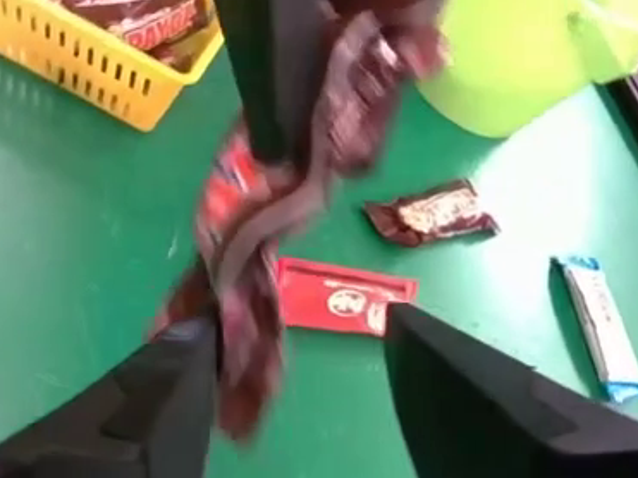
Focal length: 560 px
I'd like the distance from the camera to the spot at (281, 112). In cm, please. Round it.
approximately 10 cm
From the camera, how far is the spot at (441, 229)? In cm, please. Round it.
approximately 33 cm
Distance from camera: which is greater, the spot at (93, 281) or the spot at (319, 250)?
the spot at (319, 250)
